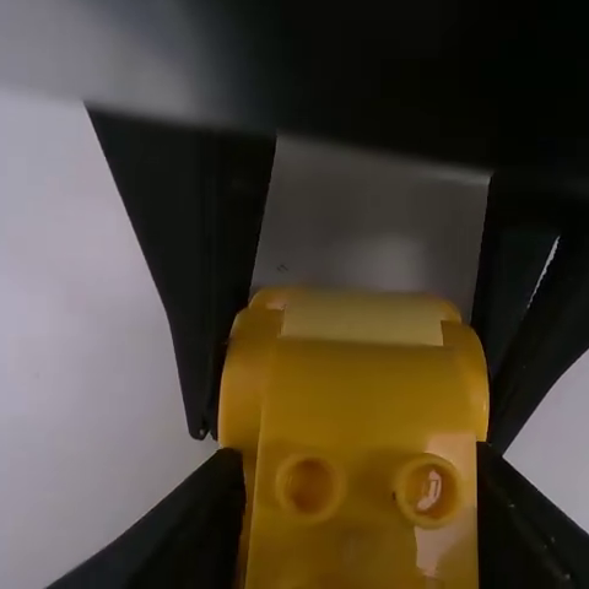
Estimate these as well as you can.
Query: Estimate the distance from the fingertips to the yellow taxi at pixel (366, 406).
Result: 2.3 cm
